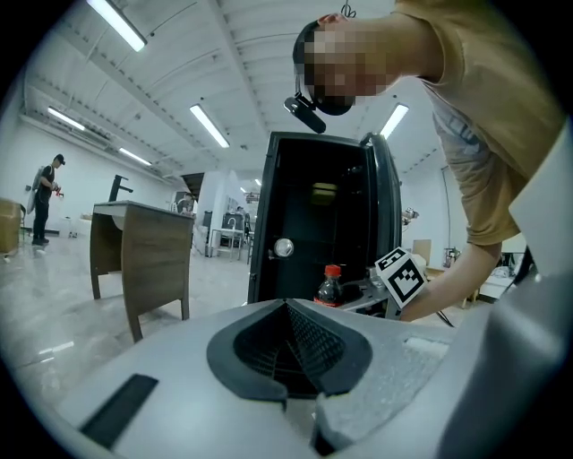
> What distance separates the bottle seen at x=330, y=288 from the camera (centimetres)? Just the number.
23.1
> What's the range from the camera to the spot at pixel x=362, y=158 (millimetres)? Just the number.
437
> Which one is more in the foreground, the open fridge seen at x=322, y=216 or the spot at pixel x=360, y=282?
spot at pixel x=360, y=282
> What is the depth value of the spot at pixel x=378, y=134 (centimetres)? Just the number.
36.5
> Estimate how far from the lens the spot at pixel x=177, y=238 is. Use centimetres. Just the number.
72.2
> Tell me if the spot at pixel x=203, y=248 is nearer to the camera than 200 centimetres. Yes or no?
No.
